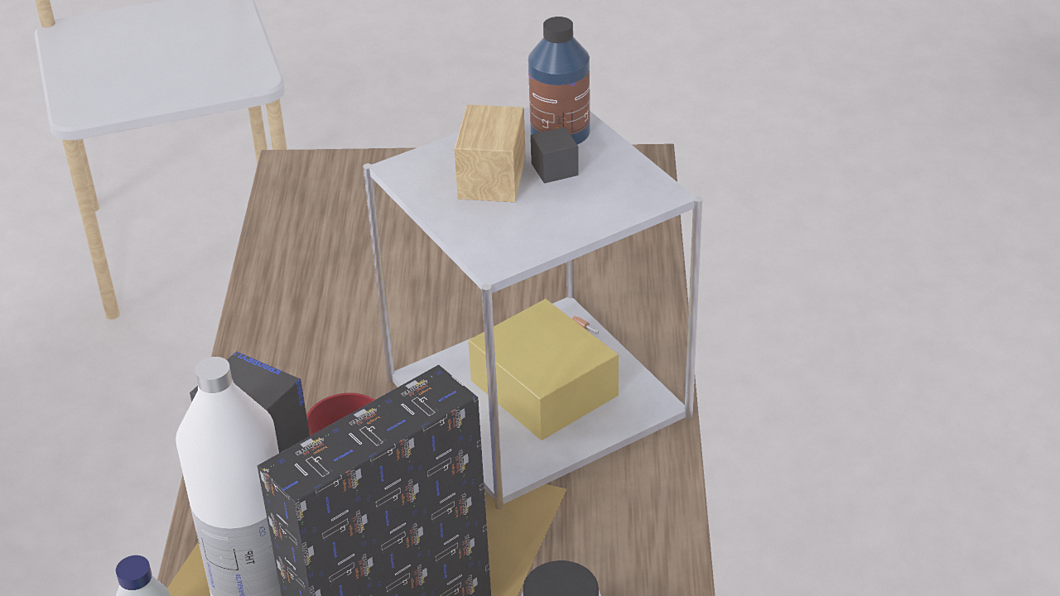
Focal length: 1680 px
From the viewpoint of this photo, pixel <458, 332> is 1.96 meters away.
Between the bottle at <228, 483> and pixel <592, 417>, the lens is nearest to the bottle at <228, 483>.
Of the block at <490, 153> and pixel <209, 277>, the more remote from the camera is pixel <209, 277>.
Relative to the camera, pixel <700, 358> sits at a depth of 3.23 meters.
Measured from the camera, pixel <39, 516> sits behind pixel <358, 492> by 1.53 meters.
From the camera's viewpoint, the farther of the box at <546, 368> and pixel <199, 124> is pixel <199, 124>.
